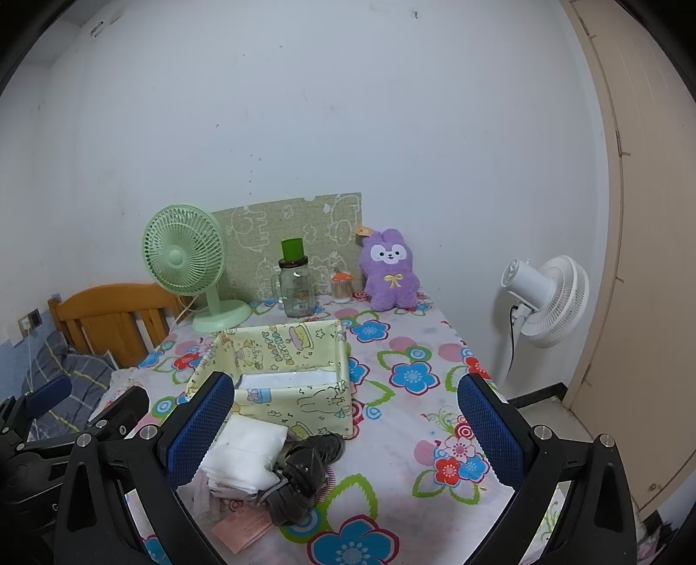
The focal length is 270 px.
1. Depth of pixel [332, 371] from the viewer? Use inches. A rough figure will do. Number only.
17
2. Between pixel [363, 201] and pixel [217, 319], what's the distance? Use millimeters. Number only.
497
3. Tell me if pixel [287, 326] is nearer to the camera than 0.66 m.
yes
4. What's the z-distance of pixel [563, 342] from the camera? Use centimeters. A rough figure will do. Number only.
93
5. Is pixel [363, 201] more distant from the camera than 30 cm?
yes
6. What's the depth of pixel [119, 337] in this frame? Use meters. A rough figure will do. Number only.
0.77
